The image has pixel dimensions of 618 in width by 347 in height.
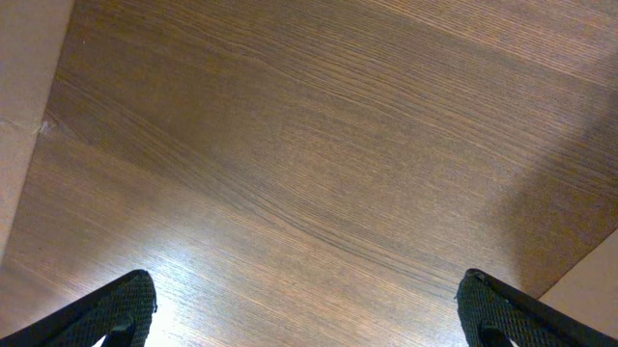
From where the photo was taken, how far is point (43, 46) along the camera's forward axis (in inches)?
16.10

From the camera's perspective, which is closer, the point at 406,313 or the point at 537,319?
the point at 537,319

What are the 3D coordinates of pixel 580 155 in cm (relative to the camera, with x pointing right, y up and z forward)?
(28.4, 2.0, 32.5)

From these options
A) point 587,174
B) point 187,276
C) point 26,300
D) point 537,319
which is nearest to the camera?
point 537,319

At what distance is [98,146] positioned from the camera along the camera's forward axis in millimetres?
408

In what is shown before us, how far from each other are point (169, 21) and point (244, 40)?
0.101 meters

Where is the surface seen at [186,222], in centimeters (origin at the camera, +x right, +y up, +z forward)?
(-15.6, -6.1, 39.6)

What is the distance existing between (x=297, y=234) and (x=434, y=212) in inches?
6.24

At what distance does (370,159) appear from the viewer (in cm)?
35.7

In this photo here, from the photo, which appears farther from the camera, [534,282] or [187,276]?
[187,276]

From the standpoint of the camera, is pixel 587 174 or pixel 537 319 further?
pixel 587 174

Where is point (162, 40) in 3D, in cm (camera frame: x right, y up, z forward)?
(-18.3, 16.5, 38.5)

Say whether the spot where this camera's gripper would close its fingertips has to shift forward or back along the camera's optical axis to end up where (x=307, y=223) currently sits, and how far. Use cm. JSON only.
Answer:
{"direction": "forward", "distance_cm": 27.8}

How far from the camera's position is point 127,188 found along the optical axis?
1.331 feet

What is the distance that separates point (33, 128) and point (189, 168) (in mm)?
233

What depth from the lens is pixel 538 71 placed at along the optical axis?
32.6cm

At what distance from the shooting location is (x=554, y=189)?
33.1 cm

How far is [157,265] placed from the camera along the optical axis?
1.336 ft

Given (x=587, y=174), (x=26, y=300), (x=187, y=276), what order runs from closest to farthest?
(x=587, y=174) → (x=187, y=276) → (x=26, y=300)

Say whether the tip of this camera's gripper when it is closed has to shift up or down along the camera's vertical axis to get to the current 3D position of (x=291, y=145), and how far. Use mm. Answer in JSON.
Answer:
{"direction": "up", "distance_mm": 68}

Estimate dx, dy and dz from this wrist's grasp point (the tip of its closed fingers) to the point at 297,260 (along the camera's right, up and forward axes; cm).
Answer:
(-1.4, -7.1, 28.3)

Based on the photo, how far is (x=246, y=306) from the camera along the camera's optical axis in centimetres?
39.3

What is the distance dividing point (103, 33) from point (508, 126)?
498mm

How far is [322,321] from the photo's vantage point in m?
0.379

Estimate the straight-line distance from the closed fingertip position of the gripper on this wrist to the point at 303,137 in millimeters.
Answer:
282

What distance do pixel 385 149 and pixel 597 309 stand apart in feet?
0.926

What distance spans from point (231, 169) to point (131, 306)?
0.306 metres
